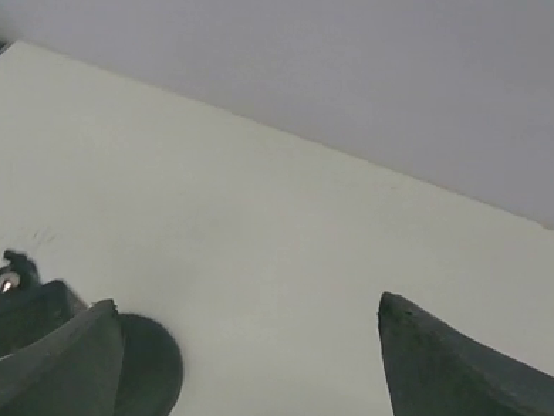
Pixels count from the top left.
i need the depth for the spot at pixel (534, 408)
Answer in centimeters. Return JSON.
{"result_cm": 7.5}
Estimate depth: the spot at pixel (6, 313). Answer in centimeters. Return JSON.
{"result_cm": 28.1}
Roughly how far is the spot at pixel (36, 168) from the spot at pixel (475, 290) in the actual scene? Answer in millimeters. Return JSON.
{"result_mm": 468}
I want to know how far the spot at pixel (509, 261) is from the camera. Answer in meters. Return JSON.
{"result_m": 0.476}
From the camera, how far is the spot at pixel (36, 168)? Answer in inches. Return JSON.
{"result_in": 23.9}
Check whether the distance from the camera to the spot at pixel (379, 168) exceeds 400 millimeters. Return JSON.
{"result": true}
